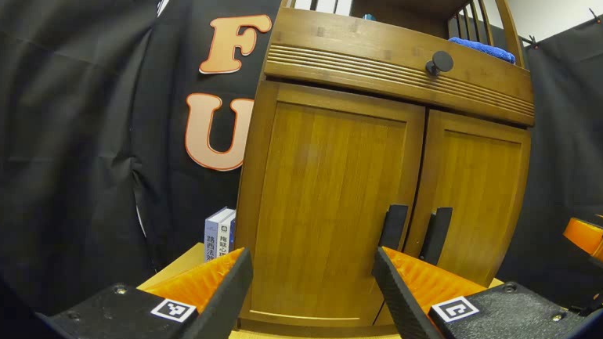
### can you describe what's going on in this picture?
a wooden cabinet stands in front of dark curtains, with some large letters hung up to its left and a couple of books beside it. the two fingers of a gripper, with orange parts and black-and-white markers, reach in from the bottom of the view.

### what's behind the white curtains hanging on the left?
the curtains on the left are black, not white, and you can't see what's behind them.

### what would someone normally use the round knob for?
it's for gripping to pull the drawer open or push it shut.

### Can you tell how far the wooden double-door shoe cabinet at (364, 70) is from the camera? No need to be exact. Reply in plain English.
Seen from the camera, the wooden double-door shoe cabinet at (364, 70) lies at a depth of 340 mm.

